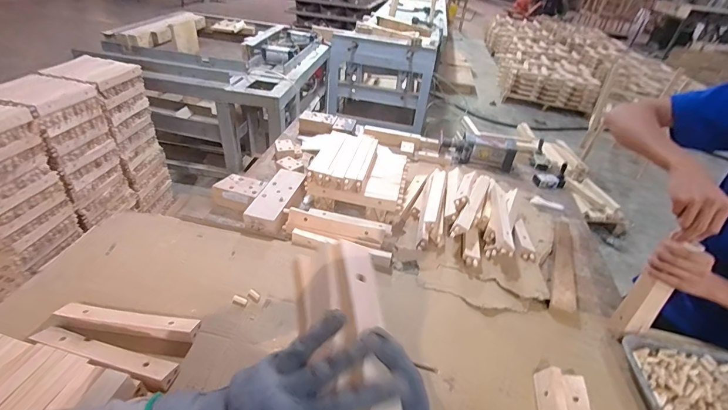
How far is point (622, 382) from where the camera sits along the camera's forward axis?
0.667 m

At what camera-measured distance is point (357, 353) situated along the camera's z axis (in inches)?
10.24

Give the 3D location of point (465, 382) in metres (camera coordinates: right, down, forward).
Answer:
(0.189, 0.329, 0.653)

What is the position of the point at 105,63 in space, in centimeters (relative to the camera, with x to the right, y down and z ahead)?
(-112.1, -61.6, 153.0)

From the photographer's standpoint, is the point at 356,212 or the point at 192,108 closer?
the point at 356,212

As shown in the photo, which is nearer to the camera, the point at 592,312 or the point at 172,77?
the point at 592,312

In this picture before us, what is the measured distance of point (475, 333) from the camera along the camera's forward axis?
2.392ft

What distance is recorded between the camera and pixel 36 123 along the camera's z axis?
1157mm

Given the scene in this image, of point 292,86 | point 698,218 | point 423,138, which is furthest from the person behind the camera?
point 292,86

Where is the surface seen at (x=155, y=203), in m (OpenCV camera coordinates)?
(-1.098, -0.008, 1.857)

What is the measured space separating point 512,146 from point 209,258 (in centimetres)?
104.0

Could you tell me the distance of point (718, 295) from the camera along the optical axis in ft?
2.205

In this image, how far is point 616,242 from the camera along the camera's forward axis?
2.293 m

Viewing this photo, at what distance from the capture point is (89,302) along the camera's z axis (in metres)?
0.678

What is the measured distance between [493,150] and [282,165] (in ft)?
2.423

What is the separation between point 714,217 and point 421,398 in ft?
1.973

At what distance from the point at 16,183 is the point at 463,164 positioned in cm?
151.5

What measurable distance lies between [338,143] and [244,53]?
1520 millimetres

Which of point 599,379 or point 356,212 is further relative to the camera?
point 356,212

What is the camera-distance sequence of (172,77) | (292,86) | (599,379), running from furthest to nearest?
(292,86), (172,77), (599,379)

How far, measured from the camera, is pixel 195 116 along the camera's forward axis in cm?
227.1

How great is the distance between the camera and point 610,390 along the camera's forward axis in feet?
2.132

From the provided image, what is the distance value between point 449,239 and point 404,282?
0.697 ft
